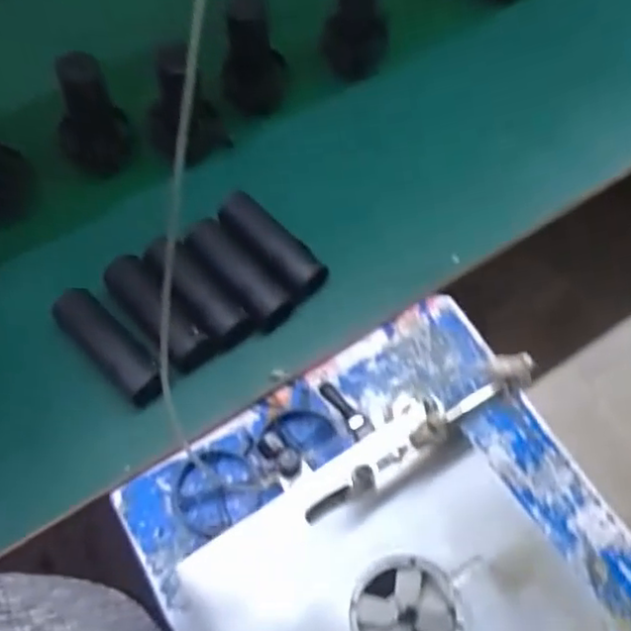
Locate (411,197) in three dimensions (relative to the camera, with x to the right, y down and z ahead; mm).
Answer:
(173, -211, 1226)

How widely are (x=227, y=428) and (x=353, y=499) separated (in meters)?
0.238

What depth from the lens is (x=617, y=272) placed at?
5.480 feet

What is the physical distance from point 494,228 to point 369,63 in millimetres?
411

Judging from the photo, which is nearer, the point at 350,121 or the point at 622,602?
the point at 622,602

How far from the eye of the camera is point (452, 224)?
49.78 inches

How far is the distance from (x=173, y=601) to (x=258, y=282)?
38.6 centimetres

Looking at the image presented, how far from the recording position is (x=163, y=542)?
74.9cm

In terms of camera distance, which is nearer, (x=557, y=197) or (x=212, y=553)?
(x=212, y=553)

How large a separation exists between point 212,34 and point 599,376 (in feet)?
4.003

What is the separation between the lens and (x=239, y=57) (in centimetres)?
94.1

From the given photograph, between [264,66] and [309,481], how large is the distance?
61.7 cm

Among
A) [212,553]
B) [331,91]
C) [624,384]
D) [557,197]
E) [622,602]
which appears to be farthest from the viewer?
[624,384]

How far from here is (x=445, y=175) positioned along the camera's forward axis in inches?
47.02

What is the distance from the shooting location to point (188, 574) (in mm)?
598

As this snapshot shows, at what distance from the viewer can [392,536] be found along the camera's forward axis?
2.004 feet

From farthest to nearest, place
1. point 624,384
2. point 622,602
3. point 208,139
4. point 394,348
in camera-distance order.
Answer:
point 624,384
point 208,139
point 394,348
point 622,602

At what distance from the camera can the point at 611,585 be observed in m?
0.745

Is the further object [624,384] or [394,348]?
[624,384]

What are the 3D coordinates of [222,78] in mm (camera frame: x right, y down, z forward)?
(-129, -326, 944)

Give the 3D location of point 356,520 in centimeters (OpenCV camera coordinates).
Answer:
(3.8, 19.1, 61.4)

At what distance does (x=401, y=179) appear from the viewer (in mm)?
1201

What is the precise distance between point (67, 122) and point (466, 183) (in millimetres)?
668
